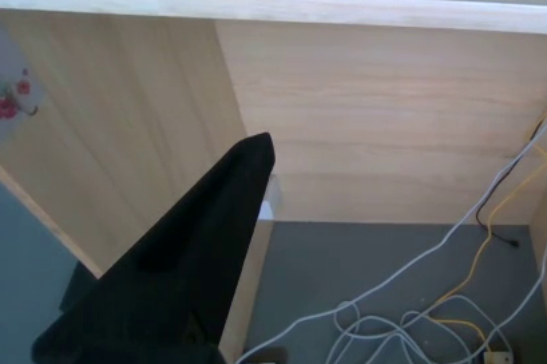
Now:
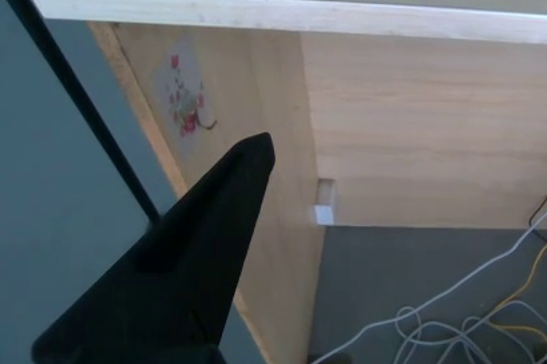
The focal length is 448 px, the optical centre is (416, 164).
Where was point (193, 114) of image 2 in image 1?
[5, 99]
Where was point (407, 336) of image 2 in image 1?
[344, 330]
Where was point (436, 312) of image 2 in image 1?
[375, 306]
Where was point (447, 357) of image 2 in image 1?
[382, 351]
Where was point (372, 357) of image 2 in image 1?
[307, 350]
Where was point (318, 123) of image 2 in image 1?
[248, 118]
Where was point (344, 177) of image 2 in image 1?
[285, 173]
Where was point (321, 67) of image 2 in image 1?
[241, 62]
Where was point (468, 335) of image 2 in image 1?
[406, 329]
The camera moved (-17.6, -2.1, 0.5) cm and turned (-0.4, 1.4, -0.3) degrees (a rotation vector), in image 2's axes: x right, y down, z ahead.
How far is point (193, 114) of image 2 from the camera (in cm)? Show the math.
Match in image 1: (5, 99)
Lens distortion: small
With the camera's turn undone = (5, 99) rotated by (0.4, -1.4, 0.3) degrees = (-16, 92)
Parallax in x = -16 - 193 = -209 px
Pixels from centre = -16 - 416 = -432 px
Depth = (focal length * move right - pixels from centre * move ahead) / parallax = (448 * (-17.6) - (-432) * 0.5) / (-209) = (-7884.8 - (-216)) / (-209) = -7668.8 / (-209) = 36.7 cm
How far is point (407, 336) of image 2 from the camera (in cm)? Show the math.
Match in image 1: (344, 330)
Lens distortion: small
With the camera's turn undone = (344, 330) rotated by (0.4, -1.4, 0.3) degrees = (332, 327)
Parallax in x = 332 - 407 = -75 px
Pixels from centre = 332 - 416 = -84 px
Depth = (focal length * move right - pixels from centre * move ahead) / parallax = (448 * (-17.6) - (-84) * 0.5) / (-75) = (-7884.8 - (-42)) / (-75) = -7842.8 / (-75) = 104.6 cm
